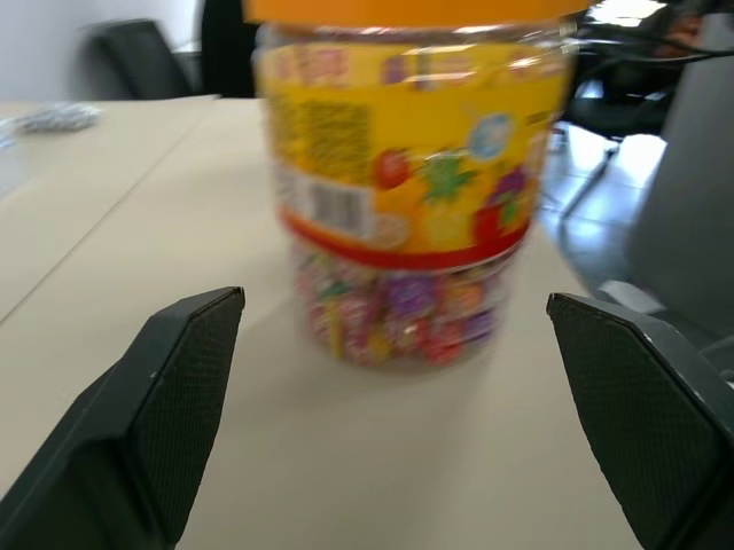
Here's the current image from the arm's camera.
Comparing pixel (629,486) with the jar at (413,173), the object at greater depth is the jar at (413,173).
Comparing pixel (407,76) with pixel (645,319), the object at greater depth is pixel (407,76).
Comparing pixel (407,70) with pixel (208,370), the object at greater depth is pixel (407,70).
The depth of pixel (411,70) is 16.7 cm.
